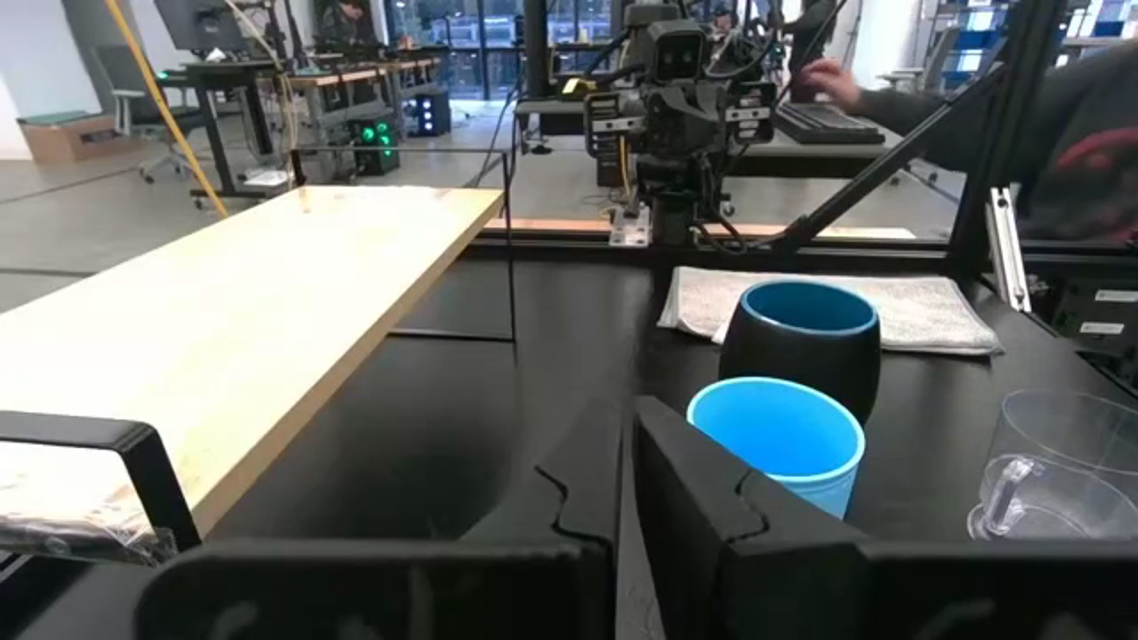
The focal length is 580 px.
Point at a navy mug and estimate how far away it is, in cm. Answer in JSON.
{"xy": [772, 347], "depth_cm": 36.0}
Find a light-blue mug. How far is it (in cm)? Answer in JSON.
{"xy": [776, 420], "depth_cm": 33.4}
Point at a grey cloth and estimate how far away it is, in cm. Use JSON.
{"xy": [930, 322], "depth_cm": 56.9}
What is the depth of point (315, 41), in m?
4.808
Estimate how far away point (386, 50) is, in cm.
488.3
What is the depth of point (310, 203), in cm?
49.9
